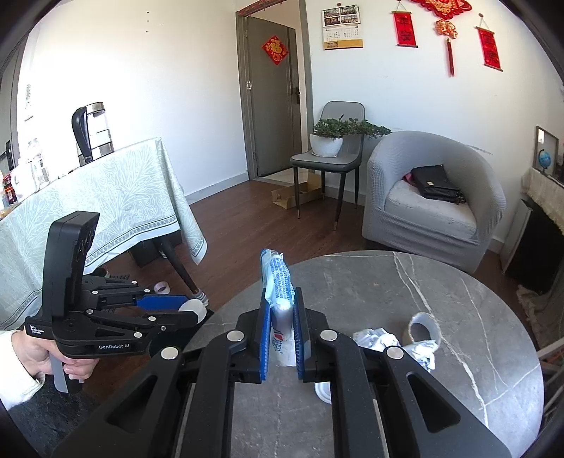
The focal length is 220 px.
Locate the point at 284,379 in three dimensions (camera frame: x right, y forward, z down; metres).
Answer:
(0.003, 0.174, 0.135)

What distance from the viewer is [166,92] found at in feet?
4.350

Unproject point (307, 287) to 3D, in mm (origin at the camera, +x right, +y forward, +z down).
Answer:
(34, 279, 65)

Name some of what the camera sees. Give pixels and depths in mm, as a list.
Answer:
- crumpled paper (379, 338): 162 mm
- flat blue tissue packet (277, 278): 117 mm
- cloth-covered table (106, 190): 426 mm
- tape roll (423, 329): 197 mm

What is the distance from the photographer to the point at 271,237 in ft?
4.384

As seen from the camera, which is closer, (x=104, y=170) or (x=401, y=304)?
(x=401, y=304)

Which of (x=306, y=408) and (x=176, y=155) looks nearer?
(x=306, y=408)

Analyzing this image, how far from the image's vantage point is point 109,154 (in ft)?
1.313

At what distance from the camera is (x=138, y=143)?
453mm

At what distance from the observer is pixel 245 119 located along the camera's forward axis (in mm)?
2041

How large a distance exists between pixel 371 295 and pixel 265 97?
8.039 ft

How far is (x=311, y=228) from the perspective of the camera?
1.395 metres

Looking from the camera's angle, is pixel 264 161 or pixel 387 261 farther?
pixel 264 161

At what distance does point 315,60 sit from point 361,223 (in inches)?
52.28

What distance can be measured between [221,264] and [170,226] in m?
0.592

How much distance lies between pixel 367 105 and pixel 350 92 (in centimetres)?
16.2

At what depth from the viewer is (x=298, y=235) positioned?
1.334 m

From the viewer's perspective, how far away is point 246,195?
1.966 m
